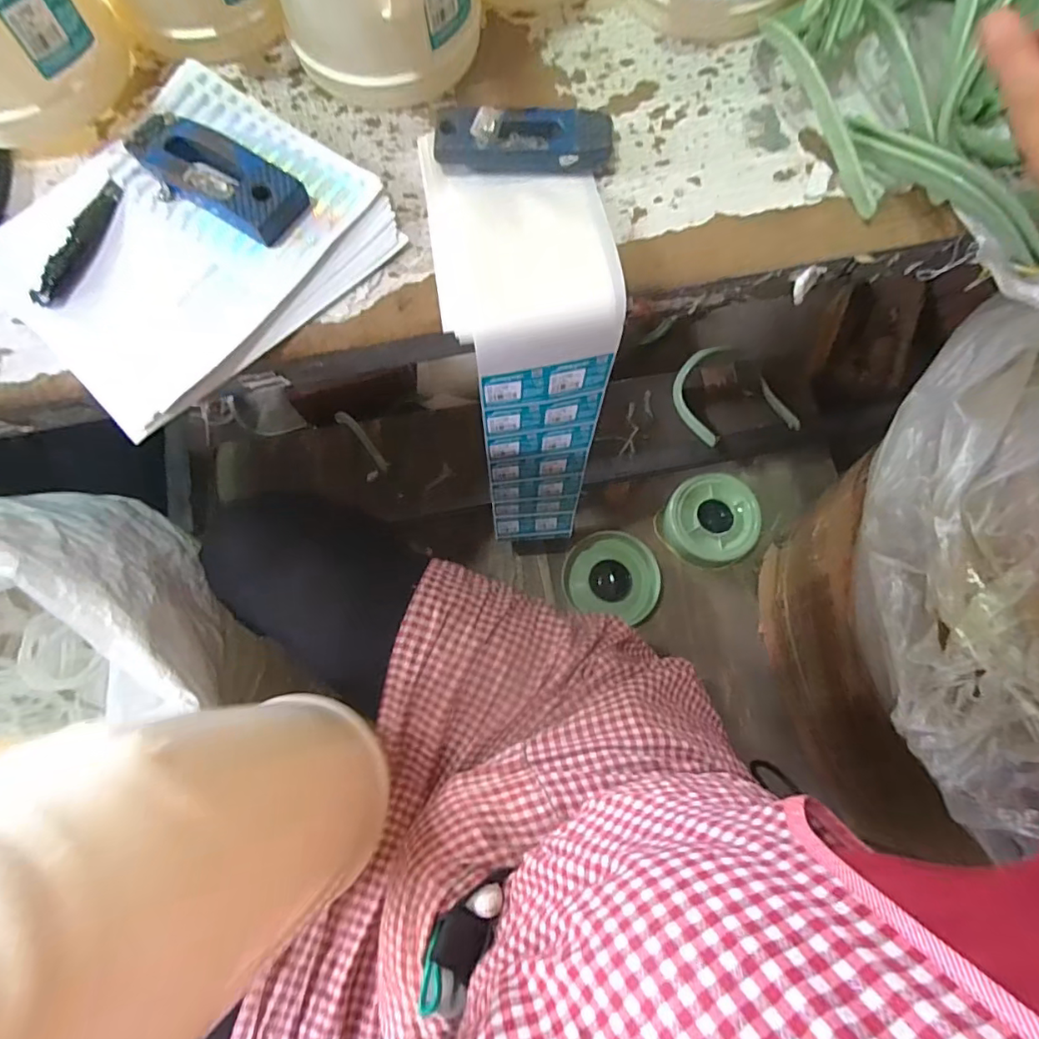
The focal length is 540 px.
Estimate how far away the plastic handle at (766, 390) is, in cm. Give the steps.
Edges: (723, 346), (797, 431)
Actual size across the line of sight ≈ 19.8 cm
Apparent size = √((797 − 723)² + (431 − 346)²) = 113 px
Distance from the camera = focal length × actual size ÷ apparent size = 540 × 19.8 ÷ 113 = 94.6 cm
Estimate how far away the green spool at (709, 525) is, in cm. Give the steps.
Edges: (656, 521), (762, 521)
Actual size across the line of sight ≈ 18.0 cm
Apparent size = 762 − 656 = 106 px
Distance from the camera = focal length × actual size ÷ apparent size = 540 × 18.0 ÷ 106 = 91.7 cm
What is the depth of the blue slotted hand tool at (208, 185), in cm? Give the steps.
Edges: (134, 130), (298, 221)
Actual size across the line of sight ≈ 13.8 cm
Apparent size = √((298 − 134)² + (221 − 130)²) = 188 px
Distance from the camera = focal length × actual size ÷ apparent size = 540 × 13.8 ÷ 188 = 39.6 cm
